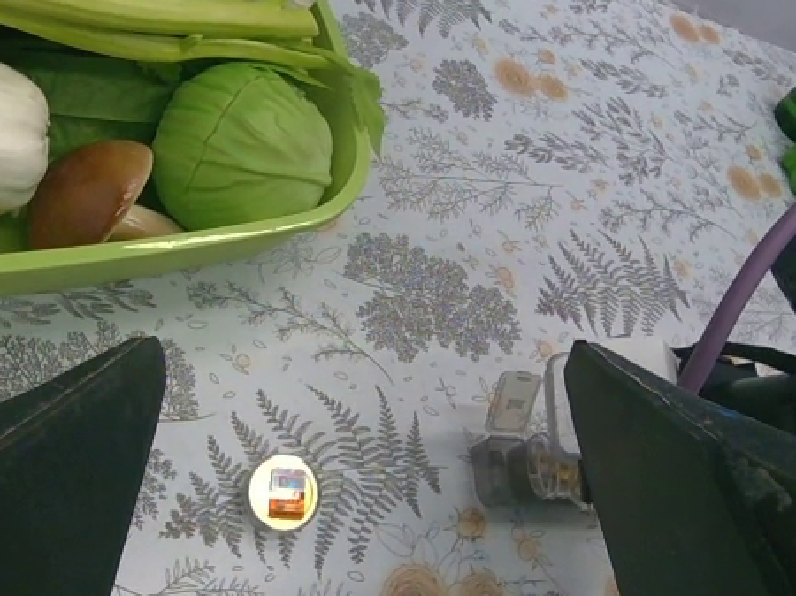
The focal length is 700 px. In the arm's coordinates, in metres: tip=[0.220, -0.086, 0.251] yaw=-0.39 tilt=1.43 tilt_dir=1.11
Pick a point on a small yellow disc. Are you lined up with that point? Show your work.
Small yellow disc: pixel (282, 489)
Going straight down, the gripper lands at: (163, 535)
Offset right in the picture ≈ 0.053 m
Offset up in the picture ≈ 0.024 m
Picture right, in the arm's axes = (cos(yaw), sin(yaw)) = (cos(-0.39), sin(-0.39)) = (0.925, -0.380)
Picture up, in the arm's axes = (-sin(yaw), cos(yaw)) = (0.380, 0.925)
Move = offset right · picture right + offset up · picture up = 0.053 · (0.925, -0.380) + 0.024 · (0.380, 0.925) = (0.058, 0.002) m
New position = tip + move = (0.220, -0.086) + (0.058, 0.002) = (0.278, -0.084) m
Length of the move = √(0.058² + 0.002²) = 0.058 m
Lined up (within 0.02 m)? 0.058 ≥ 0.02, so no
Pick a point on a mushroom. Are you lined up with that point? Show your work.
Mushroom: pixel (89, 190)
Going straight down, the gripper lands at: (163, 535)
Offset right in the picture ≈ -0.067 m
Offset up in the picture ≈ 0.138 m
Picture right, in the arm's axes = (cos(yaw), sin(yaw)) = (cos(-0.39), sin(-0.39)) = (0.925, -0.380)
Picture up, in the arm's axes = (-sin(yaw), cos(yaw)) = (0.380, 0.925)
Move = offset right · picture right + offset up · picture up = -0.067 · (0.925, -0.380) + 0.138 · (0.380, 0.925) = (-0.010, 0.153) m
New position = tip + move = (0.220, -0.086) + (-0.010, 0.153) = (0.210, 0.067) m
Length of the move = √((-0.010)² + 0.153²) = 0.153 m
Lined up (within 0.02 m)? 0.153 ≥ 0.02, so no
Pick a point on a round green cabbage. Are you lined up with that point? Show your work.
Round green cabbage: pixel (241, 144)
Going straight down, the gripper lands at: (163, 535)
Offset right in the picture ≈ -0.006 m (measured parallel to the ground, though from here the point appears right of the landing spot)
Offset up in the picture ≈ 0.166 m
Picture right, in the arm's axes = (cos(yaw), sin(yaw)) = (cos(-0.39), sin(-0.39)) = (0.925, -0.380)
Picture up, in the arm's axes = (-sin(yaw), cos(yaw)) = (0.380, 0.925)
Move = offset right · picture right + offset up · picture up = -0.006 · (0.925, -0.380) + 0.166 · (0.380, 0.925) = (0.058, 0.156) m
New position = tip + move = (0.220, -0.086) + (0.058, 0.156) = (0.278, 0.070) m
Length of the move = √(0.058² + 0.156²) = 0.166 m
Lined up (within 0.02 m)? 0.166 ≥ 0.02, so no
